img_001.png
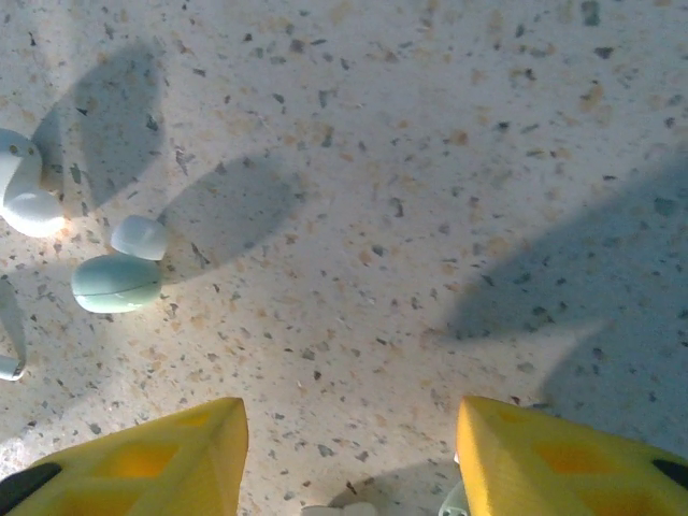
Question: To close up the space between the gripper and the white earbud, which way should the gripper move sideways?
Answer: left

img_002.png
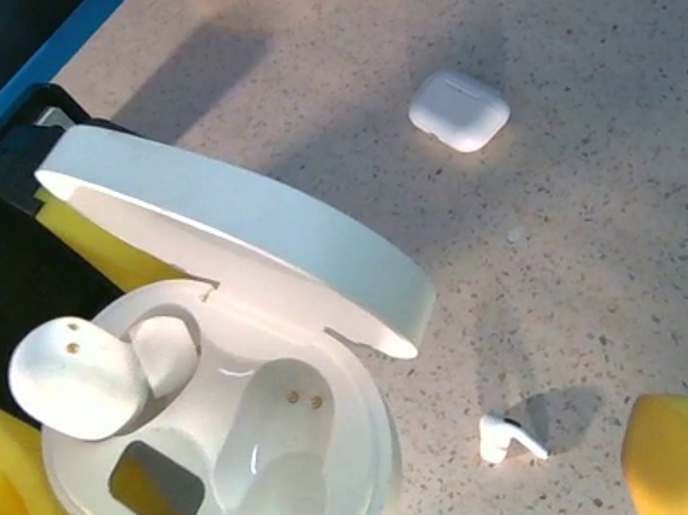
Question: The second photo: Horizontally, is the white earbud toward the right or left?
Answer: right

